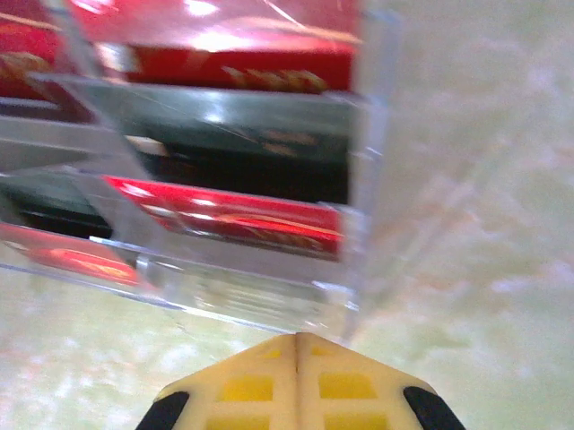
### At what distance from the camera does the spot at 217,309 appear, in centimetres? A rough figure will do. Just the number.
19

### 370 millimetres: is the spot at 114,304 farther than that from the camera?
Nope

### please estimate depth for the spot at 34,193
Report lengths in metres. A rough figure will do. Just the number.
0.15

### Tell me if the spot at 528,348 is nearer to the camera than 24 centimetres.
Yep

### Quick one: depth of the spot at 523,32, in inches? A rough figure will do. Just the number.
7

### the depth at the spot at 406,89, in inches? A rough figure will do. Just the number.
7

